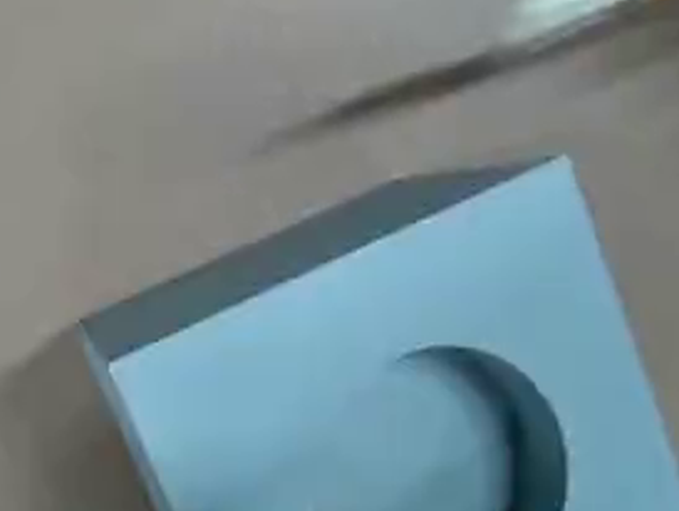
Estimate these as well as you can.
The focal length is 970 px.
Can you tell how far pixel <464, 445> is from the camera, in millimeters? 183mm
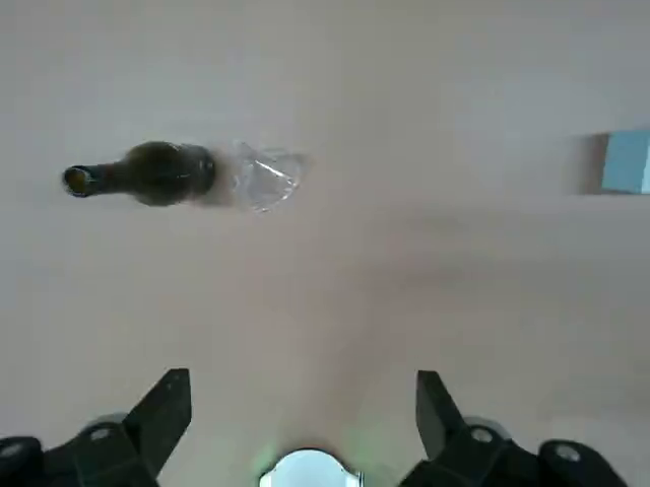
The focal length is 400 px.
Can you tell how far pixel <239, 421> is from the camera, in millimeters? 731mm
